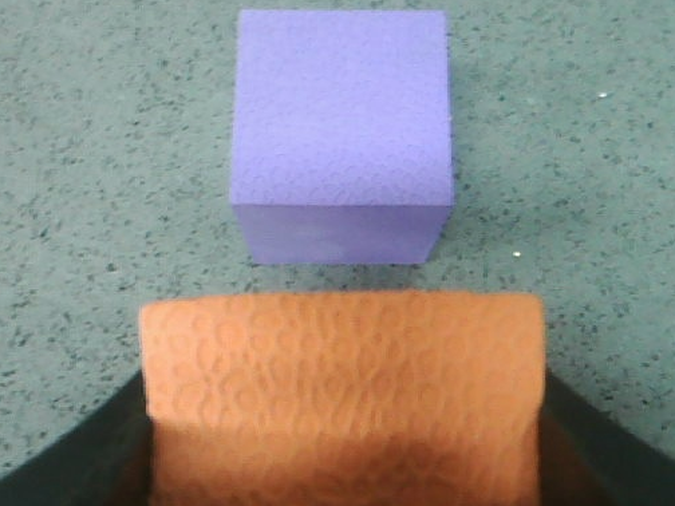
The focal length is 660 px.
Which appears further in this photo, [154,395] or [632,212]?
[632,212]

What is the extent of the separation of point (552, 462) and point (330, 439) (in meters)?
0.030

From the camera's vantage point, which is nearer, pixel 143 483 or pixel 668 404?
pixel 143 483

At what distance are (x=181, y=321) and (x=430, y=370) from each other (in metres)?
0.036

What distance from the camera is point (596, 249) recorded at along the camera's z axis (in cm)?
23.1

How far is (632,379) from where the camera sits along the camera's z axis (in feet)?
0.716

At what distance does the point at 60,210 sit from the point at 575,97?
0.194m

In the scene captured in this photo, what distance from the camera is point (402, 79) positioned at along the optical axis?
18.4 cm

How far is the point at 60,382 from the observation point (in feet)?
0.713

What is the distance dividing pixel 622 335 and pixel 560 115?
0.274 feet

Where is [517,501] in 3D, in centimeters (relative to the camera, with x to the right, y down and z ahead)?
(2.5, 3.5, 9.3)

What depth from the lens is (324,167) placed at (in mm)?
177

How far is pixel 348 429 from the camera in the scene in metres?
0.092

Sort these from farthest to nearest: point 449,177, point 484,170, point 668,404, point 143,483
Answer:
point 484,170, point 668,404, point 449,177, point 143,483

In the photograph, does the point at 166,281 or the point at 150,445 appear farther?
the point at 166,281

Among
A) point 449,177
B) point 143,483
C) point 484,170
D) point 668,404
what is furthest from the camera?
point 484,170

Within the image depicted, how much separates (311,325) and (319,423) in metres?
0.013

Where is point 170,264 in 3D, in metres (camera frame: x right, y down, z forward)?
(-0.058, 0.004, 0.229)

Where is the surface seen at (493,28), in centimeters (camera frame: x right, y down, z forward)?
(6.1, -8.8, 25.7)

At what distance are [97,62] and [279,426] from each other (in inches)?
8.12

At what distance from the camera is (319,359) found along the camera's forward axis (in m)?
0.092

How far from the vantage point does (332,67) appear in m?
0.185

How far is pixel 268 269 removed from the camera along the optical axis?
22.9 cm
